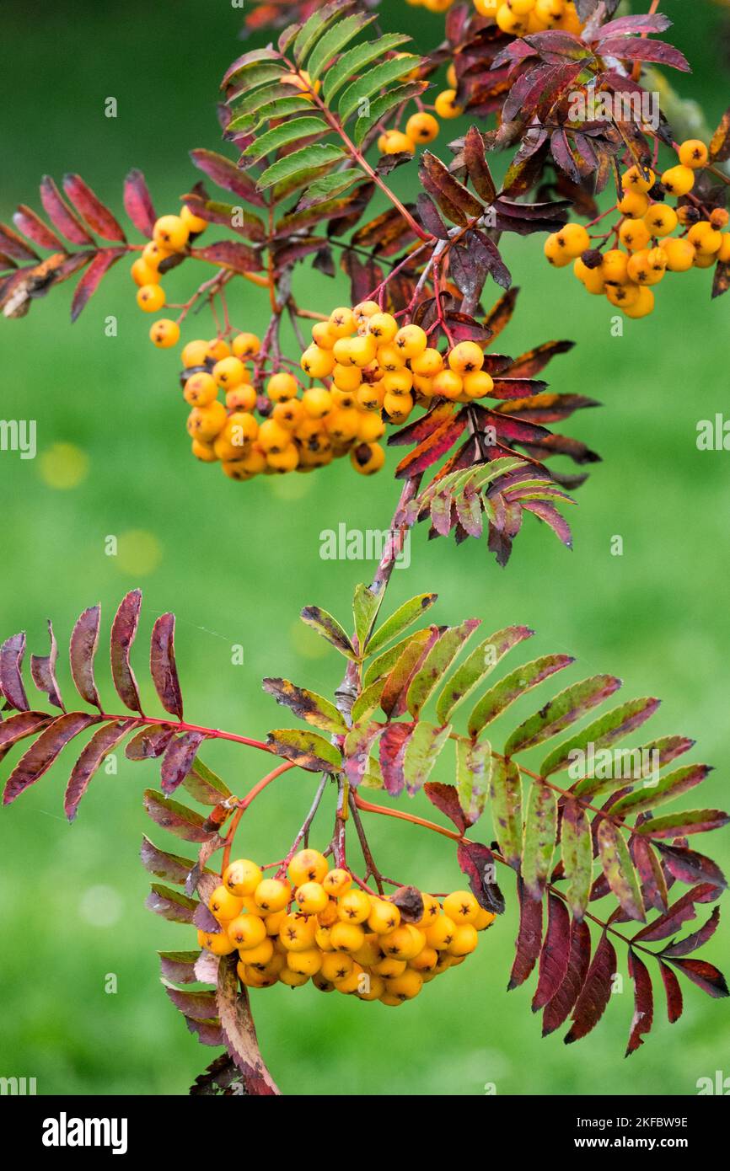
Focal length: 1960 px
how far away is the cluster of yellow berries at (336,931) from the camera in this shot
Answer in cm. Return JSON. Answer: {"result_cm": 47.4}
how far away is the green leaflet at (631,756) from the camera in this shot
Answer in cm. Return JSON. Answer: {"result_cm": 48.1}
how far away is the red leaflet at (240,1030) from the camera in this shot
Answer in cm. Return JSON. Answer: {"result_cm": 48.5}
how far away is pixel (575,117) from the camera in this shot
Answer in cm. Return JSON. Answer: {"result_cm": 50.8}
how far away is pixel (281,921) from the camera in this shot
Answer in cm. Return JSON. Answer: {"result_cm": 47.9}
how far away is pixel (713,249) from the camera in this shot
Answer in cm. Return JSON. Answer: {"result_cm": 55.2}
